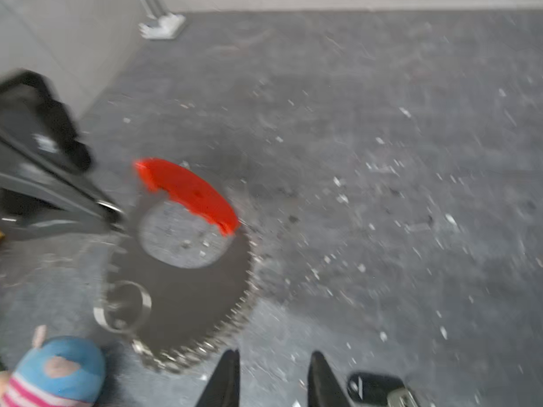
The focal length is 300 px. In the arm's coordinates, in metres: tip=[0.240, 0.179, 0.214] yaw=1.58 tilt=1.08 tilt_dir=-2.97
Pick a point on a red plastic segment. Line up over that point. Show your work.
Red plastic segment: at (163, 175)
Where the gripper would land: (336, 390)
Error right in the image ≈ -0.072 m
Error up in the image ≈ 0.099 m
Image right, in the arm's axes = (cos(yaw), sin(yaw)) = (cos(1.58), sin(1.58)) = (-0.009, 1.000)
Image up, in the arm's axes = (-sin(yaw), cos(yaw)) = (-1.000, -0.009)
Move = error right × image right + error up × image up = -0.072 × (-0.009, 1.000) + 0.099 × (-1.000, -0.009) = (-0.098, -0.073) m
New position = tip + move = (0.240, 0.179) + (-0.098, -0.073) = (0.142, 0.106) m
Distance to move = √((-0.098)² + (-0.073)²) = 0.122 m
Already lined up (within 0.02 m)? 0.122 ≥ 0.02, so no
